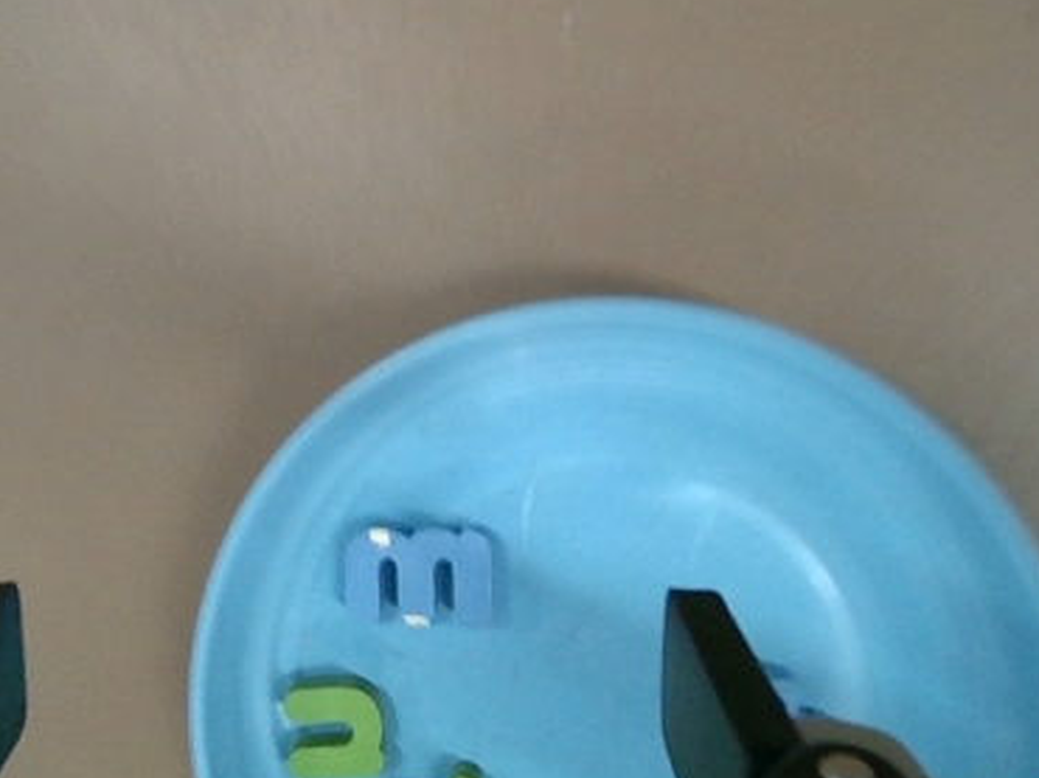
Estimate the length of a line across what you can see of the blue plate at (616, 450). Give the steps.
Actual size: about 18.7 cm
Edges: (191, 679), (1011, 512)
Apparent size = sqrt((1011 - 191)^2 + (679 - 512)^2) = 837 px
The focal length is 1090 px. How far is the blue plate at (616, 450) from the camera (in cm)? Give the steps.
Depth = focal length * actual size / apparent size = 1090 * 18.7 / 837 = 24.4 cm
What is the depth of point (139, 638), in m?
0.291
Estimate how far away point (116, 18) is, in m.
0.292
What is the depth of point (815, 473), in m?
0.252
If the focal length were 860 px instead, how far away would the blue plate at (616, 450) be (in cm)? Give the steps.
Depth = focal length * actual size / apparent size = 860 * 18.7 / 837 = 19.2 cm
